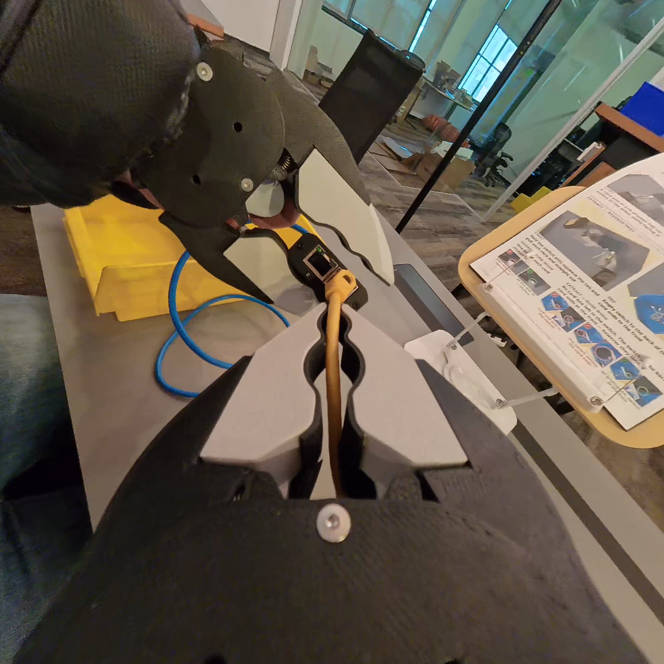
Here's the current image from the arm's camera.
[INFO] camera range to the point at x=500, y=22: 472cm.
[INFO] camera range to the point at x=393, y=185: 317cm.
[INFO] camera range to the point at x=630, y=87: 341cm.
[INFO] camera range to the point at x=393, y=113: 105cm.
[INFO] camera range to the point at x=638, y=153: 115cm.
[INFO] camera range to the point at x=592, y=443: 183cm.
